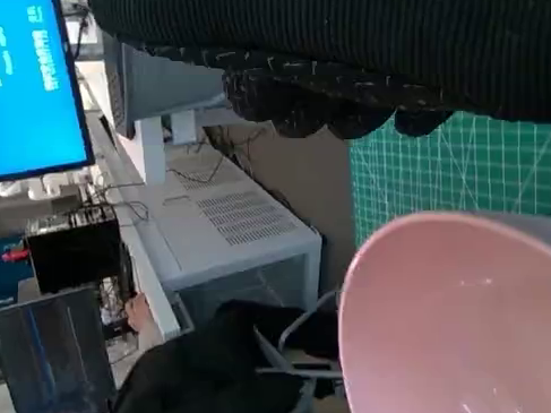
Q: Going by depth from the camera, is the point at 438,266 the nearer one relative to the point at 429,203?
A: yes
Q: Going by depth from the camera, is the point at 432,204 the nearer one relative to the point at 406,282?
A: no
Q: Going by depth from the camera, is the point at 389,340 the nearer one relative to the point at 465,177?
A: yes
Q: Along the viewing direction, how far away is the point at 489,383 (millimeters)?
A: about 179 mm
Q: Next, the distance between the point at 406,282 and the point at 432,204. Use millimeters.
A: about 176 mm
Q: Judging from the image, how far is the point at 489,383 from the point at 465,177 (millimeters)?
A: about 154 mm
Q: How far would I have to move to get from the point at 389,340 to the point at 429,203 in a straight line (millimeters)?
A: about 170 mm
